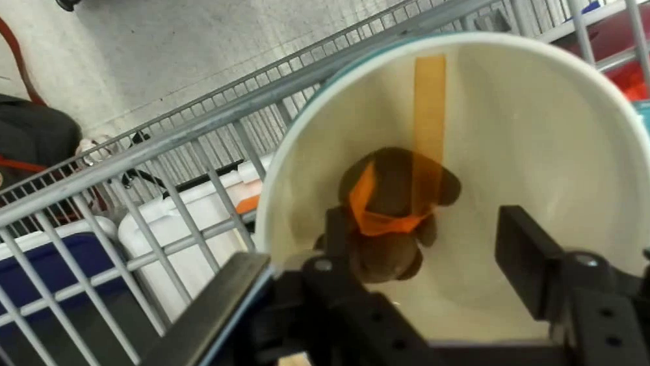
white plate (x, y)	No white plate in view.
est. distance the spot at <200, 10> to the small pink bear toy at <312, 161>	Not in view.
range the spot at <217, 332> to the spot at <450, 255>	0.127 metres.
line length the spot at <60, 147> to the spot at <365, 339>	1.012 metres.
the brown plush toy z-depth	0.193 metres.
